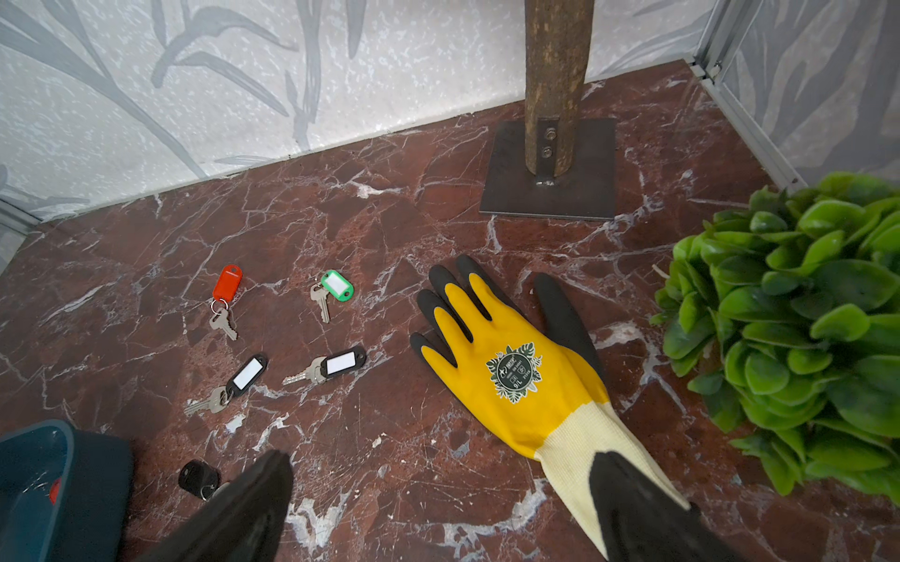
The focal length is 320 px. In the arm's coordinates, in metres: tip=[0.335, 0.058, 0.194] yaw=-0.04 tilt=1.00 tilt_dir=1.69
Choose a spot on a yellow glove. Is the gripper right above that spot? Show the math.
Yellow glove: pixel (523, 377)
Spot straight below the gripper: (497, 472)
Gap right in the image ≈ 0.028 m
Gap up in the image ≈ 0.063 m
Image right, in the arm's axes = (cos(yaw), sin(yaw)) = (cos(-0.04), sin(-0.04)) = (0.999, -0.040)
Image up, in the arm's axes = (-sin(yaw), cos(yaw)) = (0.040, 0.999)
Move = gap right × image right + gap up × image up = 0.028 × (0.999, -0.040) + 0.063 × (0.040, 0.999) = (0.030, 0.062) m
Goal = tip + move = (0.335, 0.058) + (0.030, 0.062) = (0.365, 0.120) m
Distance to move = √(0.030² + 0.062²) = 0.069 m
Lined up (within 0.02 m)? 0.069 ≥ 0.02, so no
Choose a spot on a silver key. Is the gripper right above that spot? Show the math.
Silver key: pixel (217, 401)
Spot straight below the gripper: (497, 472)
Gap right in the image ≈ -0.292 m
Gap up in the image ≈ 0.060 m
Image right, in the arm's axes = (cos(yaw), sin(yaw)) = (cos(-0.04), sin(-0.04)) = (0.999, -0.040)
Image up, in the arm's axes = (-sin(yaw), cos(yaw)) = (0.040, 0.999)
Move = gap right × image right + gap up × image up = -0.292 × (0.999, -0.040) + 0.060 × (0.040, 0.999) = (-0.289, 0.072) m
Goal = tip + move = (0.335, 0.058) + (-0.289, 0.072) = (0.046, 0.130) m
Distance to move = √((-0.289)² + 0.072²) = 0.298 m
Lined up (within 0.02 m)? 0.298 ≥ 0.02, so no
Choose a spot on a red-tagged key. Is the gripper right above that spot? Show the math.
Red-tagged key: pixel (229, 279)
Spot straight below the gripper: (497, 472)
Gap right in the image ≈ -0.318 m
Gap up in the image ≈ 0.196 m
Image right, in the arm's axes = (cos(yaw), sin(yaw)) = (cos(-0.04), sin(-0.04)) = (0.999, -0.040)
Image up, in the arm's axes = (-sin(yaw), cos(yaw)) = (0.040, 0.999)
Move = gap right × image right + gap up × image up = -0.318 × (0.999, -0.040) + 0.196 × (0.040, 0.999) = (-0.310, 0.209) m
Goal = tip + move = (0.335, 0.058) + (-0.310, 0.209) = (0.025, 0.267) m
Distance to move = √((-0.310)² + 0.209²) = 0.374 m
Lined up (within 0.02 m)? 0.374 ≥ 0.02, so no
